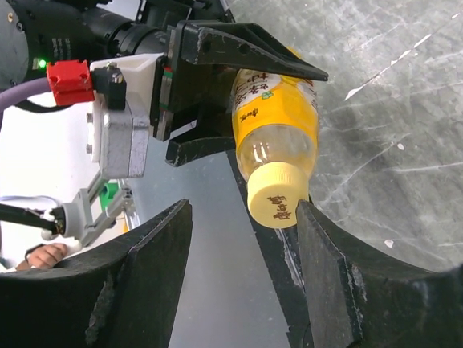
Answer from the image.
(1) What does the small round yellow cap near column 277, row 184 measure across in mm? Number only.
Solution: 28
(2) open gripper how much for the yellow bottle near column 275, row 109 in mm? Number only.
Solution: 49
(3) Compute the depth of the yellow bottle near column 275, row 109 in camera coordinates. I need it in mm. Number only.
Solution: 194
